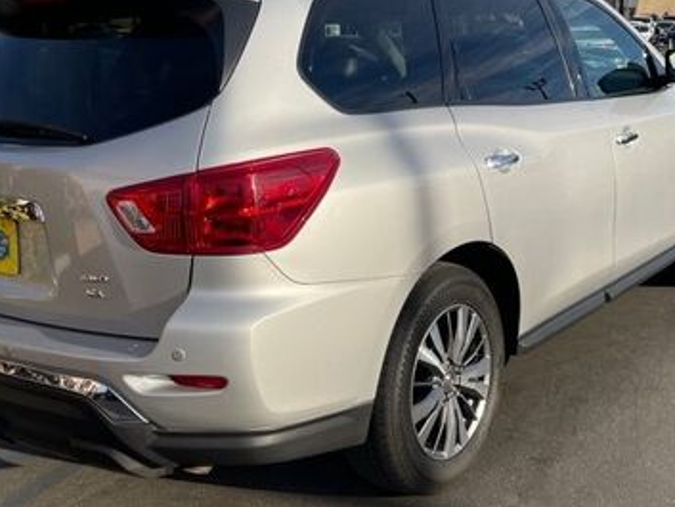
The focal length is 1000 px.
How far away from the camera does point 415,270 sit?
3210 mm

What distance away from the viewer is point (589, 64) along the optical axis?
458cm

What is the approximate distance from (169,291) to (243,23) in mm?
823

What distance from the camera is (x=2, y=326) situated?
3.13m

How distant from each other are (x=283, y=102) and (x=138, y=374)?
89cm

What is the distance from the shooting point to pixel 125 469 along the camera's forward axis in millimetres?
2976

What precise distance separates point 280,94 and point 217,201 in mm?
409

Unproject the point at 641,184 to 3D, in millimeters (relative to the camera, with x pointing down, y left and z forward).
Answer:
(-324, -1427, 4708)

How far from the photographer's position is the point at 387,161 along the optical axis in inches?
123

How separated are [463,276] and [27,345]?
145 cm

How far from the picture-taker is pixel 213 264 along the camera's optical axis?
9.09 feet

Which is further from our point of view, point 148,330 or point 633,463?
point 633,463

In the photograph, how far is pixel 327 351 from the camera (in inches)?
116

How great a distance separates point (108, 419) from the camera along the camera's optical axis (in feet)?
9.44

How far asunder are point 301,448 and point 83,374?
67 centimetres

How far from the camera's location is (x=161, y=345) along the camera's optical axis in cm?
282

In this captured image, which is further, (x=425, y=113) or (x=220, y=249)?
(x=425, y=113)

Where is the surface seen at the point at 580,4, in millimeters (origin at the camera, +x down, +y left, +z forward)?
(-1178, -1150, 4708)

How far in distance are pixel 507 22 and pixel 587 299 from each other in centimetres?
125

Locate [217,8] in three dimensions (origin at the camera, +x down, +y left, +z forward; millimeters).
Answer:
(-733, 361, 2967)
